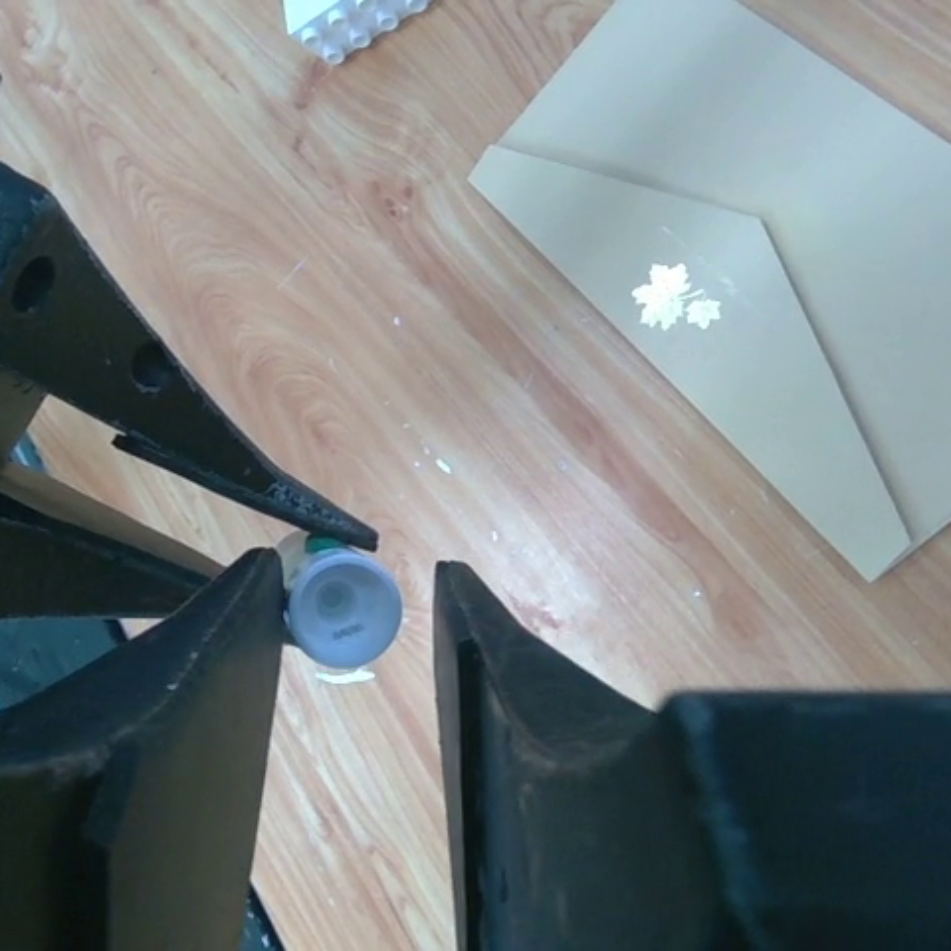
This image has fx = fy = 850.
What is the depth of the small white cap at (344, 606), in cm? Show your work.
Physical span ≈ 2.0 cm
Endpoints: (344, 549), (344, 668)
Span in the image = 668 - 549 = 119 px
Distance = focal length * physical span / span in the image = 850 * 2.0 / 119 = 14.3 cm
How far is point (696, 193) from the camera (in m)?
0.306
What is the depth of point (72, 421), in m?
0.519
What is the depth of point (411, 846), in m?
0.357
